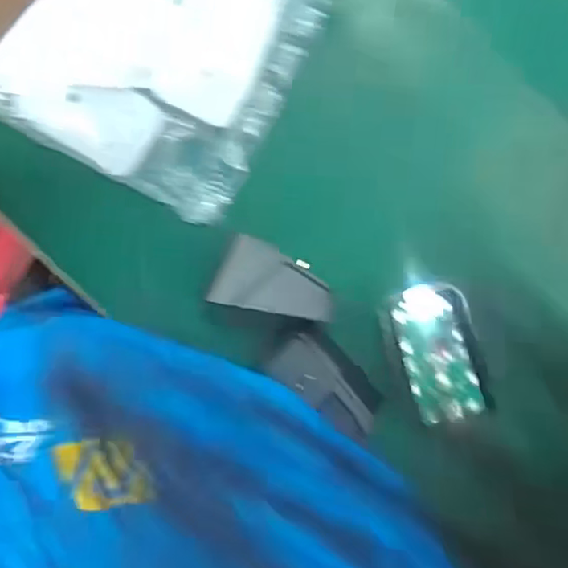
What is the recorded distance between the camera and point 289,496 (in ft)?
0.772

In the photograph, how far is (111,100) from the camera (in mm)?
296

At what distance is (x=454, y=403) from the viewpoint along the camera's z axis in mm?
309

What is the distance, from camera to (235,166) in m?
0.313

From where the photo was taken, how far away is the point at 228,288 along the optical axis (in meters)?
0.283

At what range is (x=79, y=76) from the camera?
0.289 meters

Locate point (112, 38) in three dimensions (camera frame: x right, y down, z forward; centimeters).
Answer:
(-8.7, -12.4, 28.8)

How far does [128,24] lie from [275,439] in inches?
8.35

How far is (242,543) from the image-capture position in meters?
0.214

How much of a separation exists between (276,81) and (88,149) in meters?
0.105

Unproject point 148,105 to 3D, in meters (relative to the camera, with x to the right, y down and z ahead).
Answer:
(-0.071, -0.093, 0.299)

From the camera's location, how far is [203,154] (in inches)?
12.21

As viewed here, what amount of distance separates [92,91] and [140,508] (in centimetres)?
19.8

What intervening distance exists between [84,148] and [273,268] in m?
0.118

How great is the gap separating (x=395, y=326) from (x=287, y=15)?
0.565ft

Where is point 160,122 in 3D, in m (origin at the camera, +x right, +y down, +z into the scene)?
(-0.065, -0.085, 0.302)

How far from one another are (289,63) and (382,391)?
18.8 cm

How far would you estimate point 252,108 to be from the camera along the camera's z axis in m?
0.305
